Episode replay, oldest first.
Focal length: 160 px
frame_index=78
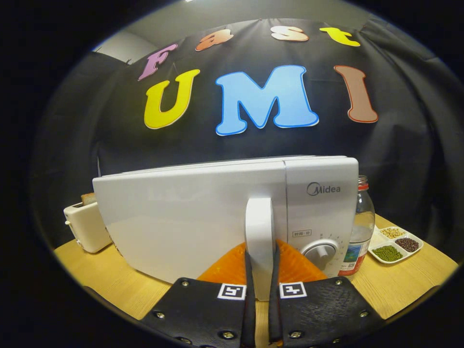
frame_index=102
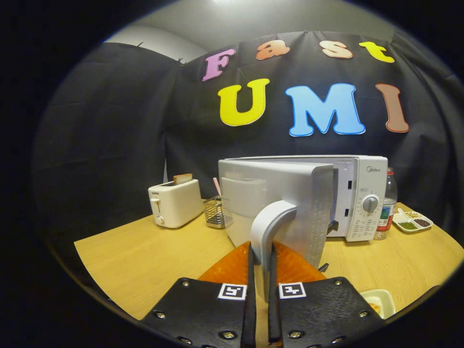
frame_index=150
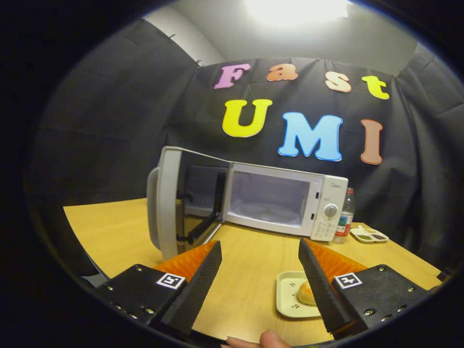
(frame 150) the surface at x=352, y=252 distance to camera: 0.313 m.
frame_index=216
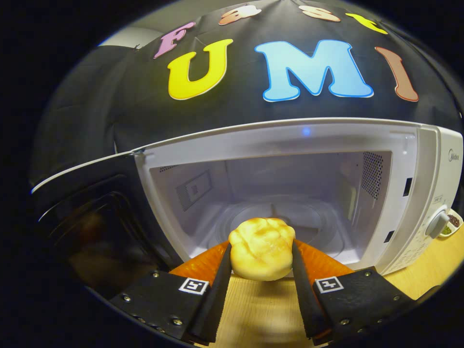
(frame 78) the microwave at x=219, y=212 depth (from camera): 0.139 m.
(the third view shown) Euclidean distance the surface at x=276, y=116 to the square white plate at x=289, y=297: 0.924 m.
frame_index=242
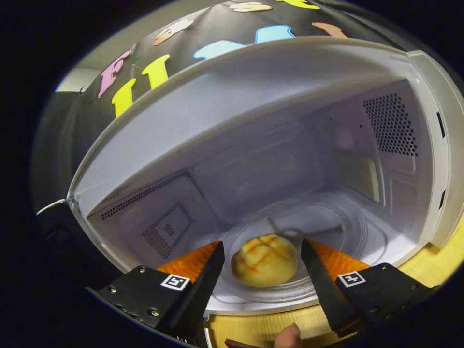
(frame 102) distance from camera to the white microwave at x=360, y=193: 0.246 m.
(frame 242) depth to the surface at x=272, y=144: 0.271 m.
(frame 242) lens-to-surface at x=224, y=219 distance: 0.311 m.
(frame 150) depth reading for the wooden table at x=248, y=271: 0.269 m.
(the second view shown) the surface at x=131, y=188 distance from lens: 0.836 m.
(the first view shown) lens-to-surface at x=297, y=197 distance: 0.124 m.
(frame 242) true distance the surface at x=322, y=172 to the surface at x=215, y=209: 0.230 m.
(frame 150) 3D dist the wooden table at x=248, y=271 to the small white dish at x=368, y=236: 0.494 m.
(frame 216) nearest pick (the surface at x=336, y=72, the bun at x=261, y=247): The bun at x=261, y=247.
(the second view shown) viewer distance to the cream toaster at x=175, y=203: 0.502 m.
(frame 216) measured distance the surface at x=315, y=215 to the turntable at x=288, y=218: 0.057 m.
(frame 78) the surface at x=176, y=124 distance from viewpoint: 0.577 m.
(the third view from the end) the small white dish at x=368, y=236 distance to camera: 0.383 m.
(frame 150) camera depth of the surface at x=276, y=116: 0.834 m.
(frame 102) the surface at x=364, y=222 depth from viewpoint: 0.244 m.
